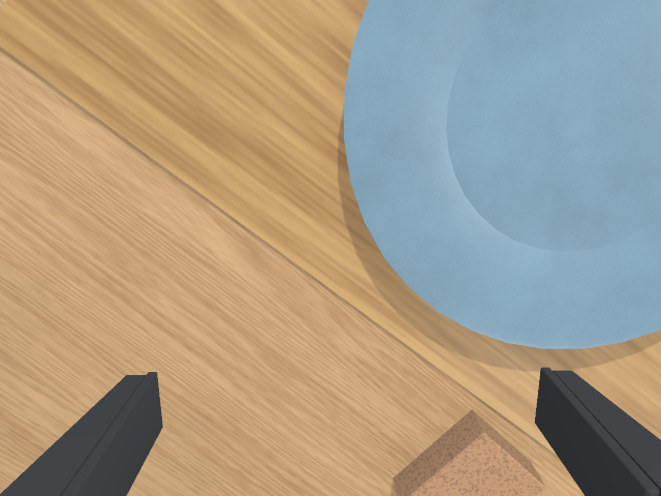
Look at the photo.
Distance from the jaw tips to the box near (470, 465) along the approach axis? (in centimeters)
13.9 centimeters

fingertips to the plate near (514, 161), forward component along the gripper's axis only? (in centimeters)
15.4 centimeters

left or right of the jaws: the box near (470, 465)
right

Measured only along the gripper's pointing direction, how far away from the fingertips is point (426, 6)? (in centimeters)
14.4 centimeters

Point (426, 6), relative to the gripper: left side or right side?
right

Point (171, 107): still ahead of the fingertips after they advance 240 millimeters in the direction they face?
no

